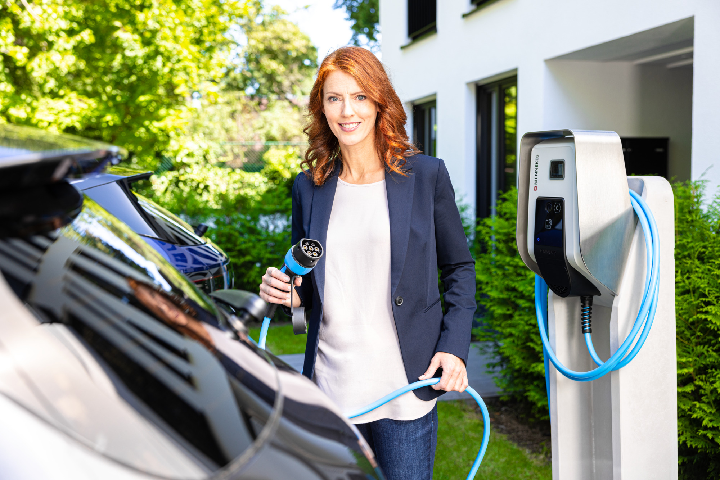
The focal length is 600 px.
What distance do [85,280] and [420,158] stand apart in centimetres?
124

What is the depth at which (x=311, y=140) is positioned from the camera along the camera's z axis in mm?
2287

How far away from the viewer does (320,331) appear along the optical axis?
2.02m

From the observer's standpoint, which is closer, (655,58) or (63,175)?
(63,175)

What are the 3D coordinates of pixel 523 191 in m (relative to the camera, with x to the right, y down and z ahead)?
(0.63, -0.19, 2.30)

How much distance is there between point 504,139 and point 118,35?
203 inches

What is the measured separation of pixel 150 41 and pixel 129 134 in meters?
1.29

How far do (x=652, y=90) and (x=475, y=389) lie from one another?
4.24 metres

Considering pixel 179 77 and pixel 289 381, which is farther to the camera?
pixel 179 77

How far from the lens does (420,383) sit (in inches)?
73.7

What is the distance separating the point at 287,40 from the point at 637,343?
1012 inches

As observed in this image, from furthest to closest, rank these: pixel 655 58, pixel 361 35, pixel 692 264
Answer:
pixel 361 35, pixel 655 58, pixel 692 264

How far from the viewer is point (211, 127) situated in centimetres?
2406

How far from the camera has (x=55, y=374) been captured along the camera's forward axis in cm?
91

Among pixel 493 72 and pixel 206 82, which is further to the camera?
pixel 206 82

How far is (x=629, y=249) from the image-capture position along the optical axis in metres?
2.10

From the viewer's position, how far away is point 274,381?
3.94ft

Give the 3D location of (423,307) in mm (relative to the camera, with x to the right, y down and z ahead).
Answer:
(209, 221, 1973)

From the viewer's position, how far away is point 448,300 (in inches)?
79.5

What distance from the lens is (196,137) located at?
9.98 metres

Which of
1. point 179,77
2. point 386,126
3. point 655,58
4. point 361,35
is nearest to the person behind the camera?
point 386,126

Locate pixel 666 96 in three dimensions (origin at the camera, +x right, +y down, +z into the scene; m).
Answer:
(3.60, -1.68, 7.02)

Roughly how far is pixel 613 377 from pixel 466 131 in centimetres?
619
